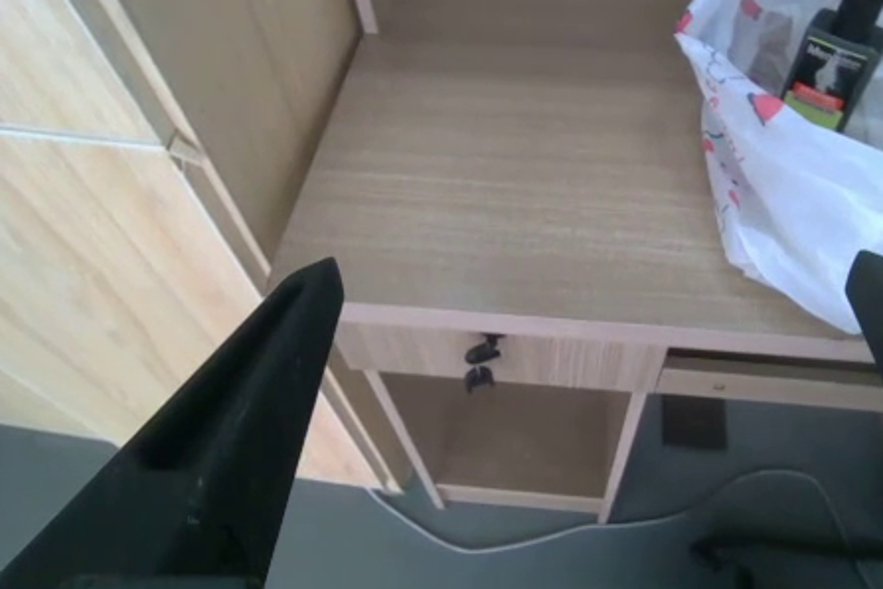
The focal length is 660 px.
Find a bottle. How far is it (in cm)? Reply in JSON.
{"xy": [844, 44], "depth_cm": 49.5}
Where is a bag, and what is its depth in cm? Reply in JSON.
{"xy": [828, 194], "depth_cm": 41.6}
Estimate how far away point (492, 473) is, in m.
1.004
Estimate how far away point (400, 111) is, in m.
0.597
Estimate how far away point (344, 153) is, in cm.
56.8
